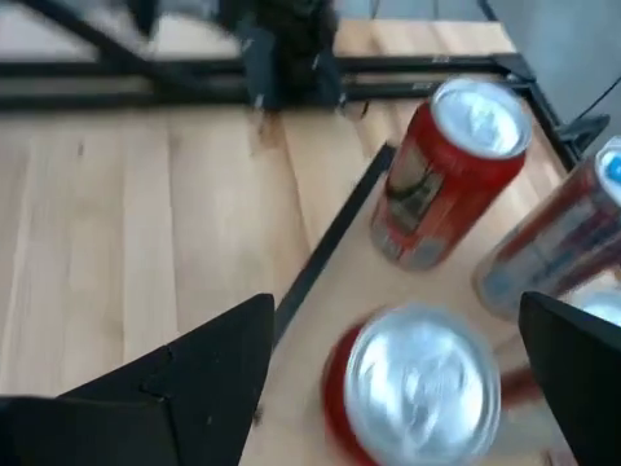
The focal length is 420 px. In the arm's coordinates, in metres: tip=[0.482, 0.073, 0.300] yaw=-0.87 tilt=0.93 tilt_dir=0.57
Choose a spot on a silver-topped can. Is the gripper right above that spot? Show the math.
Silver-topped can: pixel (421, 381)
Going straight down, the gripper lands at: (372, 353)
Error right in the picture: about 0.016 m
Error up in the picture: about -0.009 m
Picture right, in the arm's axes = (cos(yaw), sin(yaw)) = (cos(-0.87), sin(-0.87)) = (0.645, -0.764)
Picture up, in the arm's axes = (-sin(yaw), cos(yaw)) = (0.764, 0.645)
Move = error right * picture right + error up * picture up = 0.016 * (0.645, -0.764) + (-0.009) * (0.764, 0.645) = (0.003, -0.018) m
New position = tip + move = (0.482, 0.073) + (0.003, -0.018) = (0.485, 0.055) m
Length of the move = sqrt(0.003^2 + (-0.018)^2) = 0.018 m
Lined up (within 0.02 m)? 0.018 < 0.02, so yes
